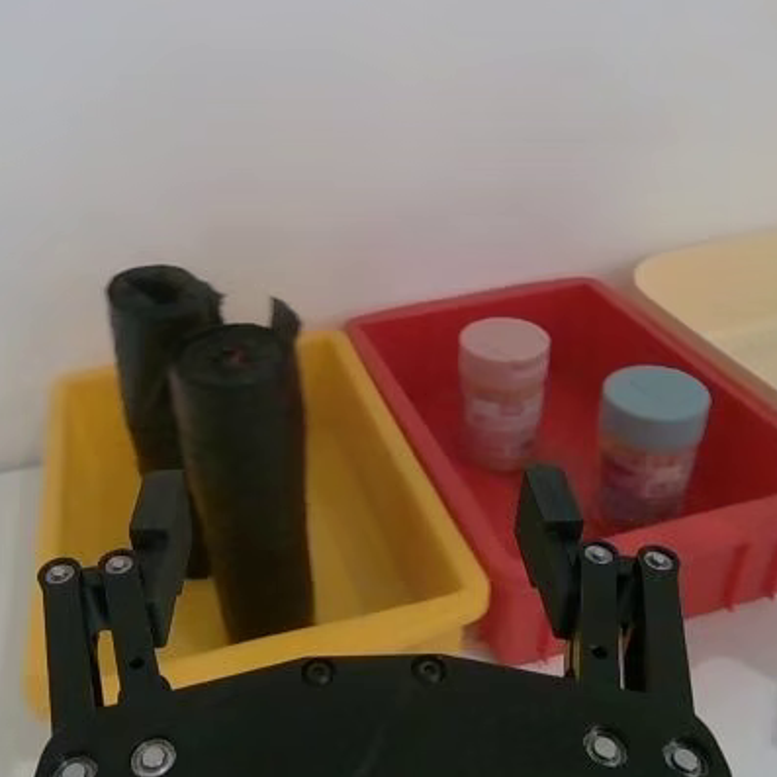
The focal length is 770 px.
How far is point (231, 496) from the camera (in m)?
0.291
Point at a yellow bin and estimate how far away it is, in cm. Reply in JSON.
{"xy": [400, 580], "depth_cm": 38.1}
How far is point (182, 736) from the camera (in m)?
0.105
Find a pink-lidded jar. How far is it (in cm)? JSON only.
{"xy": [503, 351], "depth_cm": 43.6}
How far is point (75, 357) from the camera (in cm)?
44.4
